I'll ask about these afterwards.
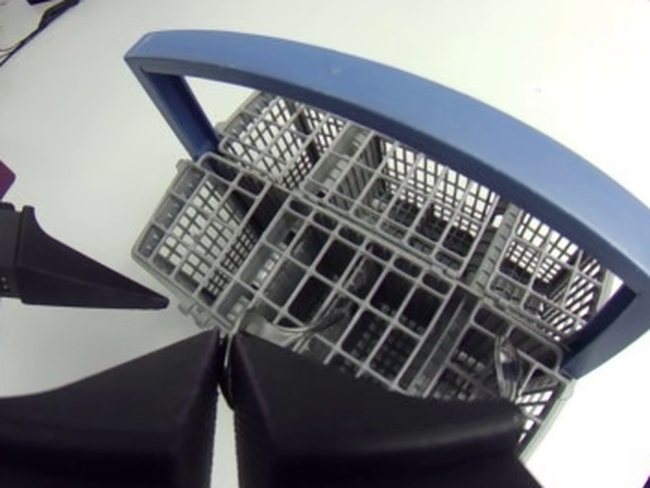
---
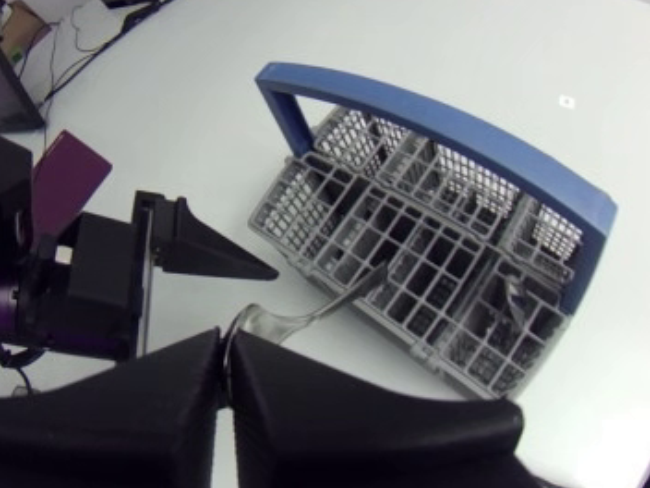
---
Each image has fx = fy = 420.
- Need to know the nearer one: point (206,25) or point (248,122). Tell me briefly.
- Point (248,122), by the look of it.
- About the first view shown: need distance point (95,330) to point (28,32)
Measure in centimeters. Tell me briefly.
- ~77 cm
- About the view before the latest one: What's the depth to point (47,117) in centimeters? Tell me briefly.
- Approximately 49 cm.
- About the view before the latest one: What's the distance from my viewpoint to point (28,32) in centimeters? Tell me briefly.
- Maybe 66 cm.
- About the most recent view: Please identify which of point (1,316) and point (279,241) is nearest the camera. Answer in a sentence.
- Point (1,316) is the nearer one.
